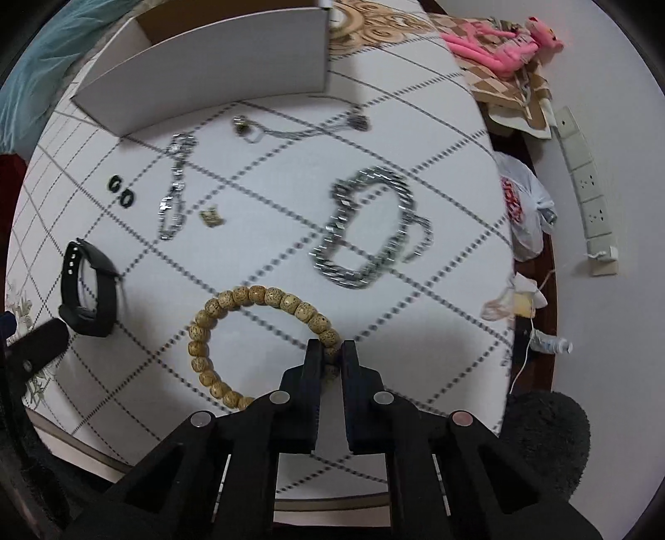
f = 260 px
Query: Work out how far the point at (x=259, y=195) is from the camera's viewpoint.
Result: 13.7 cm
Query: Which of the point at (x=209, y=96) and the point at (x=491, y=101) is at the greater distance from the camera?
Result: the point at (x=491, y=101)
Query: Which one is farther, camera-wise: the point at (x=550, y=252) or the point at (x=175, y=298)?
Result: the point at (x=550, y=252)
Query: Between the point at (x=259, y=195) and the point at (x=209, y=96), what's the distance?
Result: 9.3 cm
